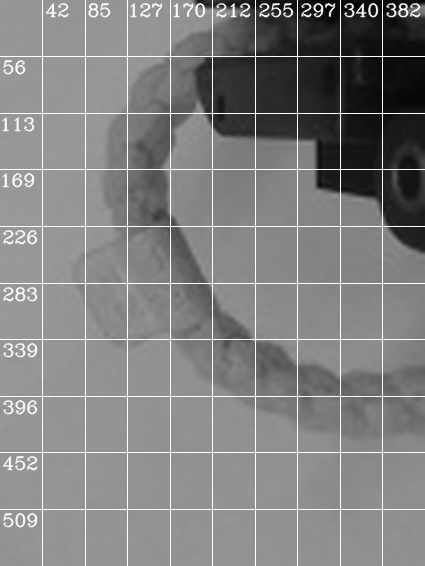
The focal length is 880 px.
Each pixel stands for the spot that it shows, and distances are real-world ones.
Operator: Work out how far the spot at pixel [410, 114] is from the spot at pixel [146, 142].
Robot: Just about 35 mm.
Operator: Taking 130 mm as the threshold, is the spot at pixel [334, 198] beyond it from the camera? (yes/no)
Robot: yes
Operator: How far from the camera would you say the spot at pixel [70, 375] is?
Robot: Close to 206 mm.
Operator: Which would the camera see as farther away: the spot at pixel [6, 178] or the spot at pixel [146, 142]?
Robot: The spot at pixel [6, 178].
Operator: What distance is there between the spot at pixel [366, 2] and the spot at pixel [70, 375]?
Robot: About 139 mm apart.
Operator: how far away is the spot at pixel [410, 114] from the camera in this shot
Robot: It's 64 mm away.
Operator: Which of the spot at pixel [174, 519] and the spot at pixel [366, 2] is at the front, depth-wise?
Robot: The spot at pixel [366, 2] is closer.
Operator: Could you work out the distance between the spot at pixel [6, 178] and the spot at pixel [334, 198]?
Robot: Approximately 87 mm.
